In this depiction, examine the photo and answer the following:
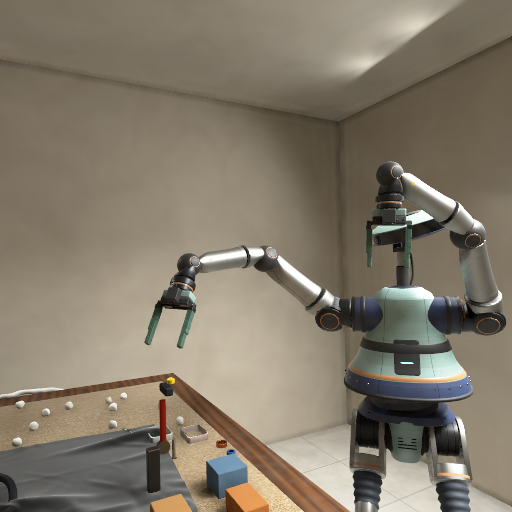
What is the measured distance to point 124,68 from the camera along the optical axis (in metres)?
2.335

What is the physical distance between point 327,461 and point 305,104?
96.92 inches

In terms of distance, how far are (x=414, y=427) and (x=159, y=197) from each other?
194.2cm

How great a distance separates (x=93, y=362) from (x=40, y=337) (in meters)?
0.324

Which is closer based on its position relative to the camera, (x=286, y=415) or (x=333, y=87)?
(x=333, y=87)

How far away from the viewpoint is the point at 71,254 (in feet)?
7.676

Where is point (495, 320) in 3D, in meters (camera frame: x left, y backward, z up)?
(-0.698, -1.179, -0.188)

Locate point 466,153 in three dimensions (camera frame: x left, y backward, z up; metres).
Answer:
(-1.208, -2.322, 0.588)

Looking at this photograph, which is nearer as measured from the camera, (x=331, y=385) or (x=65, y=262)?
(x=65, y=262)

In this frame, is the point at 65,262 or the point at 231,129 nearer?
the point at 65,262

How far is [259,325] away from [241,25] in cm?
187.5

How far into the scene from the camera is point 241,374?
2.828m

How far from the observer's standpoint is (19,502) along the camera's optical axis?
3.074 ft

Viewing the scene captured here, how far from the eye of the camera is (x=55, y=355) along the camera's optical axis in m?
2.286

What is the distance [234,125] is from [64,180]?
1191 mm

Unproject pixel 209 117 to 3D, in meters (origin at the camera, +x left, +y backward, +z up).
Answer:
(0.318, -2.769, 0.948)

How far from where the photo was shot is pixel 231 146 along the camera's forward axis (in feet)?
9.322

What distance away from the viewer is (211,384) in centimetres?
272.2

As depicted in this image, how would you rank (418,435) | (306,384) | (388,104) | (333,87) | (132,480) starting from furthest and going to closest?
(306,384)
(388,104)
(333,87)
(418,435)
(132,480)

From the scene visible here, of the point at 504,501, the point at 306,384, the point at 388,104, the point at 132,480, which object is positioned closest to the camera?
the point at 132,480

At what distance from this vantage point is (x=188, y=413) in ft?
5.005

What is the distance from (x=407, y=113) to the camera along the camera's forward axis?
2.689 meters

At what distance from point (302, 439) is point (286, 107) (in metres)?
2.451
